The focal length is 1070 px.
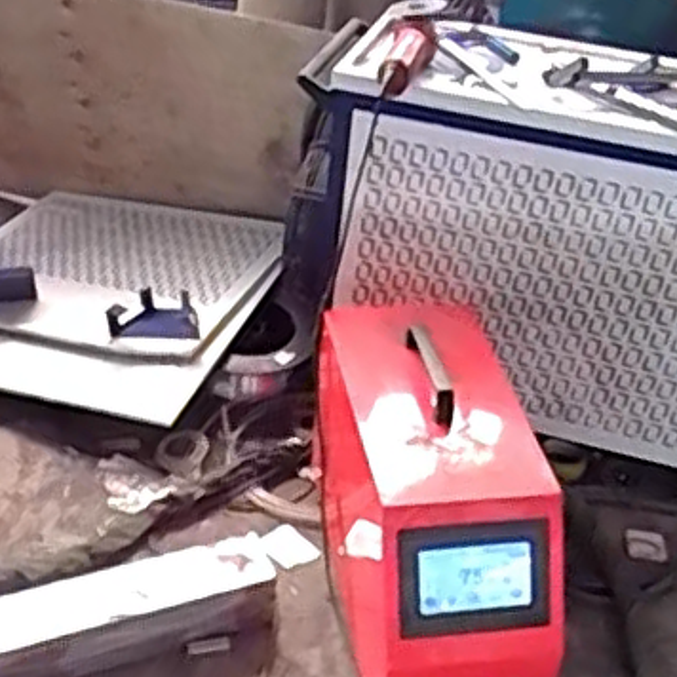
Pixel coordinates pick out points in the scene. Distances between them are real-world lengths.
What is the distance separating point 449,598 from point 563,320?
616 millimetres

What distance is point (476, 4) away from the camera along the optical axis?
2.722 m

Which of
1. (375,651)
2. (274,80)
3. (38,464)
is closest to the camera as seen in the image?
(375,651)

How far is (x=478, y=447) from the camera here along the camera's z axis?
5.073 ft

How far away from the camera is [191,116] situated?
2319mm

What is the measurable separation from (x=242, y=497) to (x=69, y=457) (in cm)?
32.8

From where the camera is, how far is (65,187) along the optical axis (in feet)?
8.189

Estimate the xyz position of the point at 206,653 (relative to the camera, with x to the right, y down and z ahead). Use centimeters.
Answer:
(-20.0, 47.6, 162.7)

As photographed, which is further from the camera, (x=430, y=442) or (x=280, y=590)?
(x=280, y=590)

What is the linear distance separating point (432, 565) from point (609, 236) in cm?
65.2

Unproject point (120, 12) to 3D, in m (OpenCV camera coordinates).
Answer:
(-0.461, -0.691, 2.229)

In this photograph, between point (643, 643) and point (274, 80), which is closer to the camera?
point (643, 643)

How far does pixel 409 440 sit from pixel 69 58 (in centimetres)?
128.7

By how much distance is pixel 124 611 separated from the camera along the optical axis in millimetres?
1572

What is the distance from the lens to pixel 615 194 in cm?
170.3

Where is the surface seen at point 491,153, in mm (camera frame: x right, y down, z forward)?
(247, -299, 1724)

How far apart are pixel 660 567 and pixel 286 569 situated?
2.083 ft

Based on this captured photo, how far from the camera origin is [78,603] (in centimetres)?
157.6

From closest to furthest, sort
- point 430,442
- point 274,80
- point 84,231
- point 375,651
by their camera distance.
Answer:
point 430,442 < point 375,651 < point 274,80 < point 84,231

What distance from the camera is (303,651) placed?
1.676 metres

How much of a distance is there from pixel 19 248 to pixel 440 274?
3.322 ft

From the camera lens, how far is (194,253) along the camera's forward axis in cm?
236.1

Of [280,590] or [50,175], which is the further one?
[50,175]
